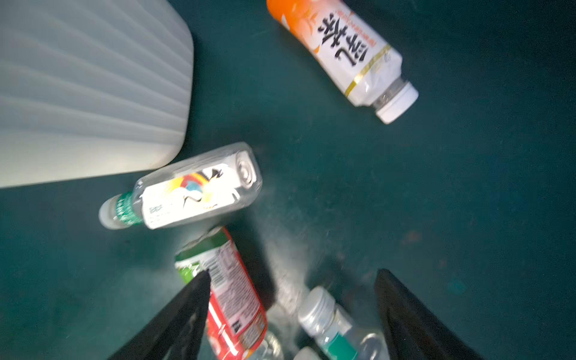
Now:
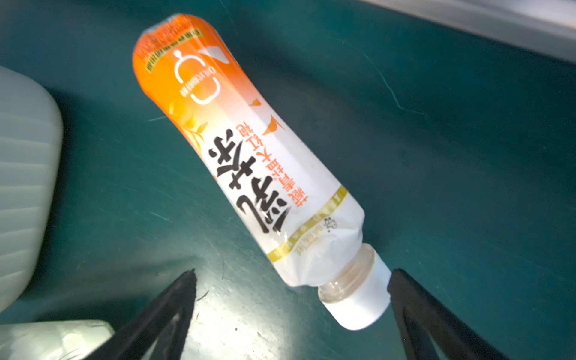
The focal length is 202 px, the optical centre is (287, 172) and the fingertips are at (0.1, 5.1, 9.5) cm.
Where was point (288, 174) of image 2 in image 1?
[365, 32]
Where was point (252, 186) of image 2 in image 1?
[346, 41]
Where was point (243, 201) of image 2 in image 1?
[340, 51]
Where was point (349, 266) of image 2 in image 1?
[393, 84]
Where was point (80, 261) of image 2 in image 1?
[213, 130]
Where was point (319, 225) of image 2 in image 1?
[382, 57]
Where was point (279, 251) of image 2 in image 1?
[361, 75]
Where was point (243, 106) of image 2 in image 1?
[337, 1]
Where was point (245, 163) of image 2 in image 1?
[341, 30]
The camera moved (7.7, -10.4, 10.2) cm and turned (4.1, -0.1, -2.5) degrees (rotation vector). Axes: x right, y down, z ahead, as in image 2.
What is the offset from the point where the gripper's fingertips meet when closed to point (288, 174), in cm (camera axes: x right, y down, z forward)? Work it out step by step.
In image 1: (365, 32)
Lens distortion: small, but non-square pixels can throw off triangulation
Depth by eye ≈ 9.7 cm
Right of the camera = (x - centre x) · depth / focal length = (288 - 287) · 9.7 / 202 = 0.0 cm
Down from the camera = (y - centre y) · depth / focal length = (174 - 172) · 9.7 / 202 = 0.1 cm
Offset = (right, down, depth) - fingertips = (0.0, 0.1, 9.7) - (0.1, 5.1, 9.5) = (-0.1, -5.0, 0.2) cm
Would the fingertips close on that exact spot? no
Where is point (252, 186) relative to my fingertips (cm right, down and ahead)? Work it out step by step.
In image 1: (346, 41)
Lens distortion: small, but non-square pixels can throw off triangulation
Depth by eye ≈ 9.9 cm
Right of the camera = (x - centre x) · depth / focal length = (252 - 287) · 9.9 / 202 = -1.7 cm
Down from the camera = (y - centre y) · depth / focal length = (186 - 172) · 9.9 / 202 = 0.7 cm
Offset = (right, down, depth) - fingertips = (-1.7, 0.7, 9.9) - (0.1, 5.1, 9.5) = (-1.8, -4.4, 0.4) cm
Would the fingertips close on that exact spot? no
